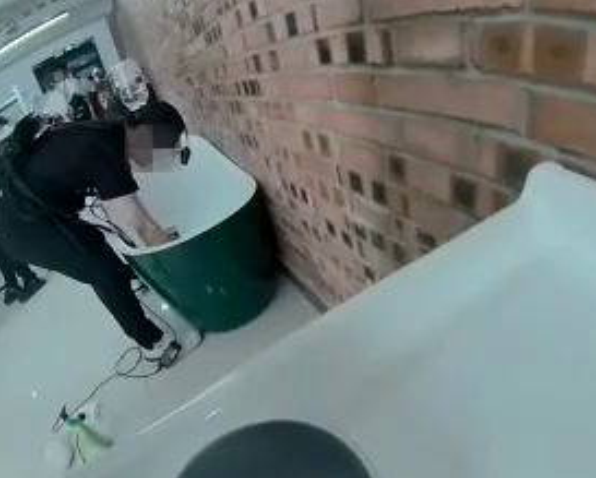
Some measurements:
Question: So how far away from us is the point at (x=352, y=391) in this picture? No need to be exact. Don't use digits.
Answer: eighteen centimetres

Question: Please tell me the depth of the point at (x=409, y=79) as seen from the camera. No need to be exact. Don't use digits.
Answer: forty-two centimetres

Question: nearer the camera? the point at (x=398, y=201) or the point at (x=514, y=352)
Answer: the point at (x=514, y=352)

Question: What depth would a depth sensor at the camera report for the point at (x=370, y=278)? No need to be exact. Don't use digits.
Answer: eighty-two centimetres

